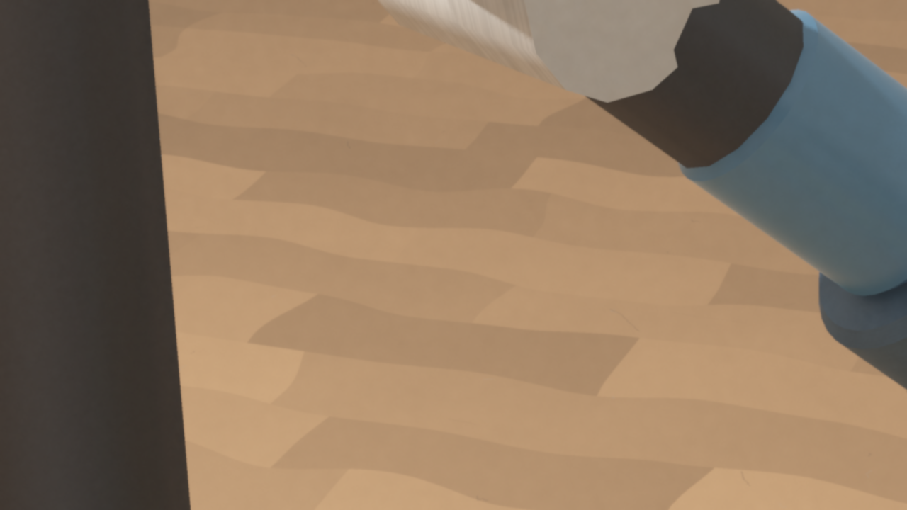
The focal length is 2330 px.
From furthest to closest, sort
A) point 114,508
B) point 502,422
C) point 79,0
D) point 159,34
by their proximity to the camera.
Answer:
1. point 159,34
2. point 502,422
3. point 114,508
4. point 79,0

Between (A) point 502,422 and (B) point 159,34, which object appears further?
(B) point 159,34

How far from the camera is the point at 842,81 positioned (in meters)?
0.612

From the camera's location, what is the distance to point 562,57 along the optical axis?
1.875 feet

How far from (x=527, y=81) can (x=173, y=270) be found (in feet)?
1.132

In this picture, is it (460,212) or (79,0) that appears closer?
(79,0)

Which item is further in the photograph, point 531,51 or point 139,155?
point 531,51

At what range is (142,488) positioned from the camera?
427 mm

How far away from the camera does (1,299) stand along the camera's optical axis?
403 mm

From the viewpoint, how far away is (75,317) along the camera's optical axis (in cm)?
40.7

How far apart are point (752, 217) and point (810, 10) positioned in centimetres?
97.3

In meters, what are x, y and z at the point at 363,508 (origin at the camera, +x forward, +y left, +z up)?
(0.952, 0.037, -0.104)

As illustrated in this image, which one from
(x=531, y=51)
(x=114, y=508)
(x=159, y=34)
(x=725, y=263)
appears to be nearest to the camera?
(x=114, y=508)

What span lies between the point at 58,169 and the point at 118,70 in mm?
20

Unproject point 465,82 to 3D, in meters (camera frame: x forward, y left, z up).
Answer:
(1.453, -0.008, 0.108)

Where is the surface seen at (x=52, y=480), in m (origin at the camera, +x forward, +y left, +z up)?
(0.417, 0.072, -0.040)

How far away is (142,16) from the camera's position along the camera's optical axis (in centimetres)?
40.4

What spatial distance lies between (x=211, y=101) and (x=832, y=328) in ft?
2.693

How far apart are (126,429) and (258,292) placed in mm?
738

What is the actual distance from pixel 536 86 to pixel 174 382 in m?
1.024

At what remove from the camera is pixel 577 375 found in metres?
1.063

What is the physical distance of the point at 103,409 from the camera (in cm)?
41.5

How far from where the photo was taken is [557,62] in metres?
0.571
